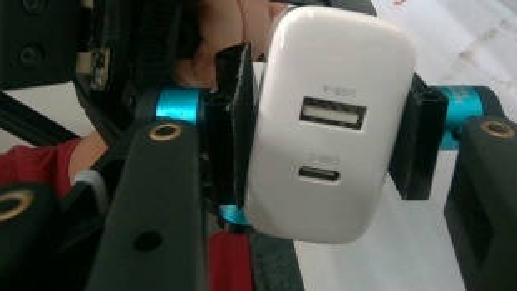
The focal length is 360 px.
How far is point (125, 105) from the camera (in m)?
0.147
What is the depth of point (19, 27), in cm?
12.6
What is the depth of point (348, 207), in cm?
9.2
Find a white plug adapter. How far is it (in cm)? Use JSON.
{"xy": [339, 70], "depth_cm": 8.4}
